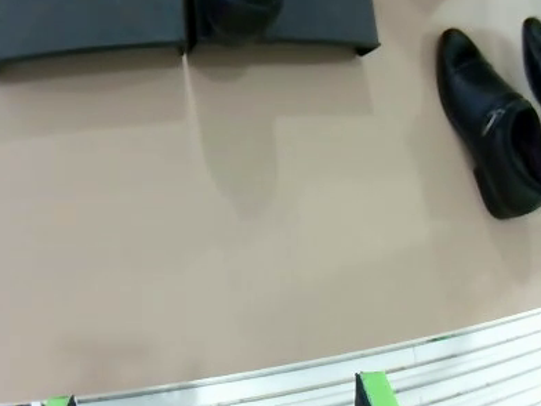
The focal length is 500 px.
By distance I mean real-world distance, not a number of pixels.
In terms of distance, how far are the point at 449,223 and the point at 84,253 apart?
426 mm

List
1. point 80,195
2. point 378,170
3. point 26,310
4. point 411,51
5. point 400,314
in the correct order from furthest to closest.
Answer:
point 411,51, point 378,170, point 400,314, point 80,195, point 26,310

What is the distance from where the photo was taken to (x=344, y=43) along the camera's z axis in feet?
1.838

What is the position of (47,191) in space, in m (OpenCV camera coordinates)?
(-0.230, -0.016, 0.485)

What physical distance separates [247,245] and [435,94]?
1.101 ft

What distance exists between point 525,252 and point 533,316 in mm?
213

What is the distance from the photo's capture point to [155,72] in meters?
0.551

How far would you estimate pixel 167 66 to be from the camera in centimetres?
55.7

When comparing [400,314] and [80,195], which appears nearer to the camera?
[80,195]

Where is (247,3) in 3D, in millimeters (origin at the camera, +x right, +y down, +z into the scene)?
(-17, -179, 427)

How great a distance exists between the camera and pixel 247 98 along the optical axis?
0.571m

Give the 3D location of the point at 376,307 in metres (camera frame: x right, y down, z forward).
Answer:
(0.119, 0.113, 0.543)

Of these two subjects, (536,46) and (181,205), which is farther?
(536,46)

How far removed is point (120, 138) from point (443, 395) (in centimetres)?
57.3

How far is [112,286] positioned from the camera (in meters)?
0.477

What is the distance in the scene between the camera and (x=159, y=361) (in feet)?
1.538

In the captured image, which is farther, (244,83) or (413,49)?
(413,49)

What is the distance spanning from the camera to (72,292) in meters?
0.465

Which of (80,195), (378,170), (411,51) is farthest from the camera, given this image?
(411,51)

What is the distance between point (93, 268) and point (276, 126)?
257 millimetres

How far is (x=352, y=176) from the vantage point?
57.8 centimetres

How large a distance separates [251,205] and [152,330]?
6.64 inches

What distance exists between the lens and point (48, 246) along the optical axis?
18.53 inches
